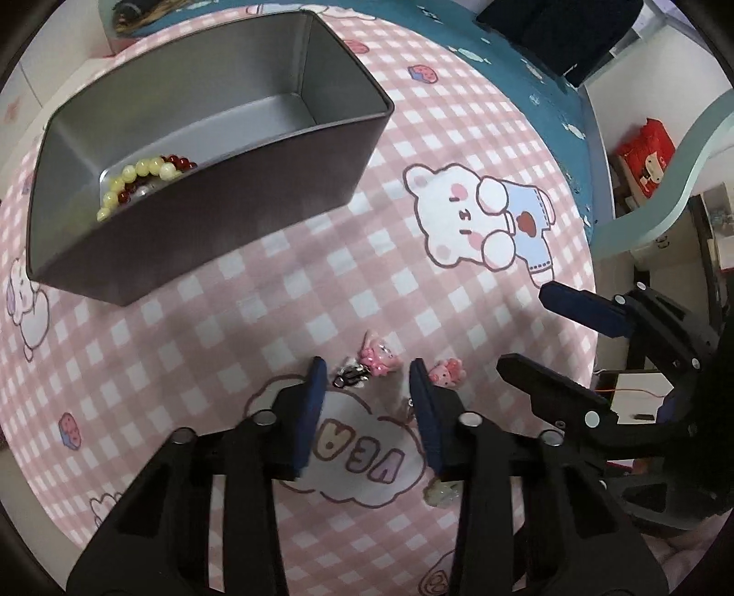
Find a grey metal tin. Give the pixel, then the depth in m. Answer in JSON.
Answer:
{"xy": [220, 193], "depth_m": 0.077}

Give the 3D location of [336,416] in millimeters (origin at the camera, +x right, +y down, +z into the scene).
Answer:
(-15, 58, 125)

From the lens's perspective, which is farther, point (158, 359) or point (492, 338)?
point (492, 338)

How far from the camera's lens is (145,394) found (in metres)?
0.101

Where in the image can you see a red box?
[647, 155]

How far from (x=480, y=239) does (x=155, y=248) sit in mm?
170

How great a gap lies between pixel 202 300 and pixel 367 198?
0.327ft

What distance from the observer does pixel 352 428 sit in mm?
126

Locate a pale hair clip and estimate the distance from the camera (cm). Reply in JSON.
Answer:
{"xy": [441, 493], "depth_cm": 12.5}

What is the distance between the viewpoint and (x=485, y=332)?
15.4cm

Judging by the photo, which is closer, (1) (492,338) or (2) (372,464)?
(2) (372,464)

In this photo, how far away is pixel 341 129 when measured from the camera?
0.077 meters

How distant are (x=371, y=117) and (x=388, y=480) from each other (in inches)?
6.41

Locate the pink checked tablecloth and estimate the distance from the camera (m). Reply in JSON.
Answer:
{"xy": [320, 284], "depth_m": 0.133}

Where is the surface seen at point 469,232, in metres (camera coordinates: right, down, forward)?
(0.063, -0.038, 0.161)

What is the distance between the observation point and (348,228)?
0.141 m

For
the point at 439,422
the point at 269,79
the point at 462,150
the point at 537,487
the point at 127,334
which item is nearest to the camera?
the point at 537,487

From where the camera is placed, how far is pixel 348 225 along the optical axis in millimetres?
142

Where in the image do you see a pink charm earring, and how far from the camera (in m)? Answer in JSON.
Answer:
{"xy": [376, 357], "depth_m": 0.134}

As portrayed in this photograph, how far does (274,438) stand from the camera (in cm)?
7.0

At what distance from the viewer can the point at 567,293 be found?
0.121 m

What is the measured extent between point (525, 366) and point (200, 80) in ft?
0.687
